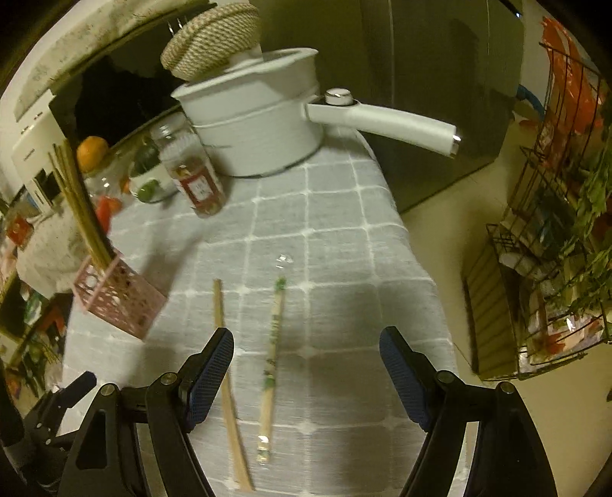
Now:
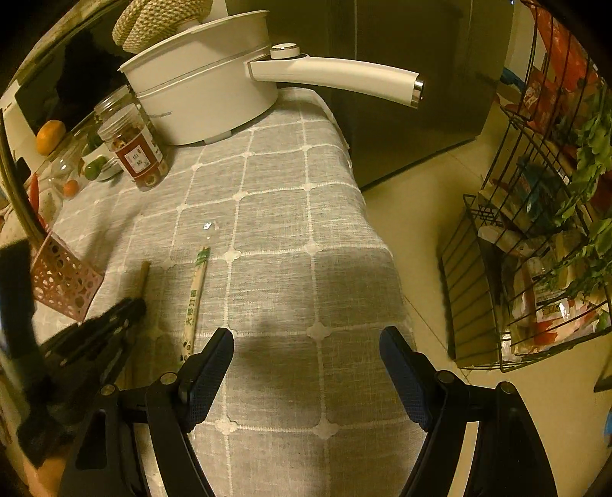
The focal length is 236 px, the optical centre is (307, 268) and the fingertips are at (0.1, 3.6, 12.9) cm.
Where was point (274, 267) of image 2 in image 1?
[345, 296]
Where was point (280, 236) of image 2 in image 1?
[347, 269]
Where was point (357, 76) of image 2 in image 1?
[406, 128]
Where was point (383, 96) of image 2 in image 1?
[427, 147]
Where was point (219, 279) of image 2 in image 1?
[296, 305]
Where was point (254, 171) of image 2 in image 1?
[316, 209]
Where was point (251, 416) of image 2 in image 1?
[331, 417]
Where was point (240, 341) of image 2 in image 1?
[321, 356]
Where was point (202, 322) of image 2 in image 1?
[284, 342]
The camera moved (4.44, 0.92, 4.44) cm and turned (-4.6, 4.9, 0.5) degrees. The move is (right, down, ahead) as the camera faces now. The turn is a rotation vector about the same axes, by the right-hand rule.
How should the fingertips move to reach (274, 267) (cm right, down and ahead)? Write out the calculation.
Same point in image 1: (345, 296)
Lens distortion: small
Corrected for the turn = (345, 296) rotated by (4.6, -4.9, -0.5) degrees = (325, 276)
Parallax in x = 325 - 274 = 51 px
Pixels from centre = 325 - 307 = 18 px
Depth = (focal length * move right - pixels from centre * move ahead) / parallax = (236 * 4.44 - 18 * 4.44) / 51 = (1047.84 - 79.92) / 51 = 967.92 / 51 = 19.0 cm
Right of the camera = (x - centre x) * depth / focal length = (274 - 307) * 19.0 / 236 = -2.7 cm
Down from the camera = (y - centre y) * depth / focal length = (267 - 268) * 19.0 / 236 = -0.1 cm
Offset = (right, down, depth) - fingertips = (-2.7, -0.1, 19.0) - (0.1, 3.6, 12.9) = (-2.8, -3.7, 6.1) cm
Would the fingertips close on that exact spot? no
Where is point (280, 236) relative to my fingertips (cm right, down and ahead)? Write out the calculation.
Same point in image 1: (347, 269)
Lens distortion: small
Corrected for the turn = (347, 269) rotated by (4.6, -4.9, -0.5) degrees = (326, 250)
Parallax in x = 326 - 280 = 46 px
Pixels from centre = 326 - 307 = 19 px
Depth = (focal length * move right - pixels from centre * move ahead) / parallax = (236 * 4.44 - 19 * 4.44) / 46 = (1047.84 - 84.36) / 46 = 963.48 / 46 = 20.9 cm
Right of the camera: about -2.4 cm
Down from the camera: about -3.0 cm
Offset = (right, down, depth) - fingertips = (-2.4, -3.0, 20.9) - (0.1, 3.6, 12.9) = (-2.5, -6.6, 8.0) cm
Would the fingertips close on that exact spot? no
